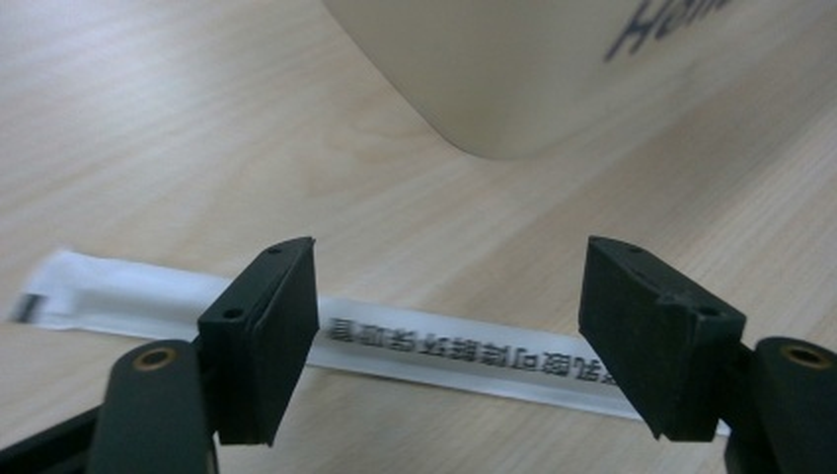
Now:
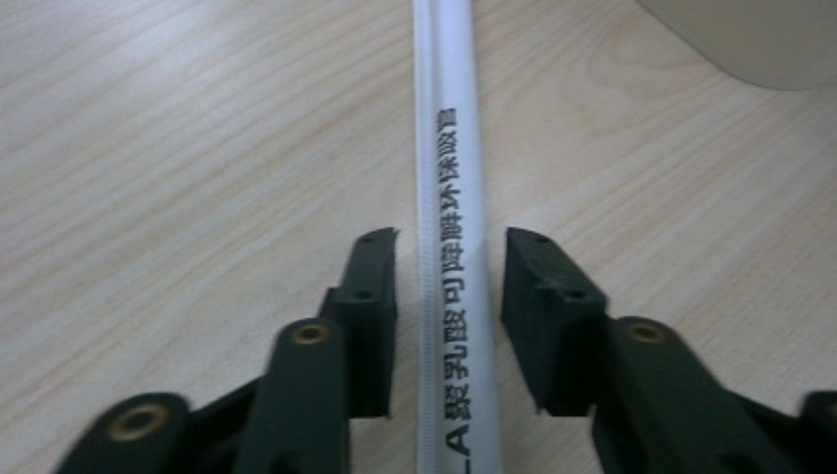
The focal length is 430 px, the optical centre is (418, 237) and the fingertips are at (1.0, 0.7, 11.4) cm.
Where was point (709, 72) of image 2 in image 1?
[435, 141]
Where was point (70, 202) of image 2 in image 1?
out of view
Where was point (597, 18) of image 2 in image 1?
[348, 94]
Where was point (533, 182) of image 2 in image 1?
[243, 237]
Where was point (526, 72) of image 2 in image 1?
[269, 137]
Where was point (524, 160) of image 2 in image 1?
[240, 217]
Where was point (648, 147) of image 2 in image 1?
[358, 206]
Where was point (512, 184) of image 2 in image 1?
[220, 238]
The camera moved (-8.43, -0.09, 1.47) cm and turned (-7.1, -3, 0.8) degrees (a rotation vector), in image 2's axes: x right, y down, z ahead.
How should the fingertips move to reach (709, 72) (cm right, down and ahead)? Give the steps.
In image 1: (435, 141)
Lens distortion: small
Without the rotation = (435, 141) rotated by (7.1, 3, -0.8) degrees = (457, 82)
Parallax in x = 457 - 709 = -252 px
Pixels from centre = 457 - 418 = 39 px
Depth = (focal length * move right - pixels from centre * move ahead) / parallax = (430 * (-8.43) - 39 * 1.47) / (-252) = (-3624.9 - 57.33) / (-252) = -3682.23 / (-252) = 14.6 cm
Right of the camera ~ 10.0 cm
Down from the camera ~ -5.7 cm
Offset = (right, down, depth) - fingertips = (10.0, -5.7, 14.6) - (1.0, 0.7, 11.4) = (9.0, -6.4, 3.2) cm
Between the fingers? no
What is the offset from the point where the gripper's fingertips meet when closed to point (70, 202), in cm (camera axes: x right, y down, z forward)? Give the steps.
In image 1: out of view, so can't triangulate
Depth by eye ~ 12.2 cm
Right of the camera = (x - centre x) * depth / focal length = (70 - 418) * 12.2 / 430 = -9.9 cm
Down from the camera = (y - centre y) * depth / focal length = (202 - 237) * 12.2 / 430 = -1.0 cm
Offset = (right, down, depth) - fingertips = (-9.9, -1.0, 12.2) - (1.0, 0.7, 11.4) = (-10.9, -1.7, 0.8) cm
Between the fingers? no
